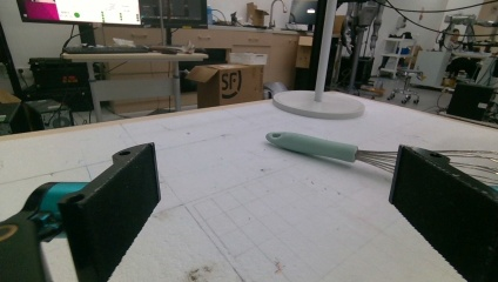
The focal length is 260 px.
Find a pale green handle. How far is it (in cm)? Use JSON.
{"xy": [304, 143], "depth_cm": 34.9}
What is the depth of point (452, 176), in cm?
6.9
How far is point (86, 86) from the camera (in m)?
2.300
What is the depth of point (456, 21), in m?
3.513
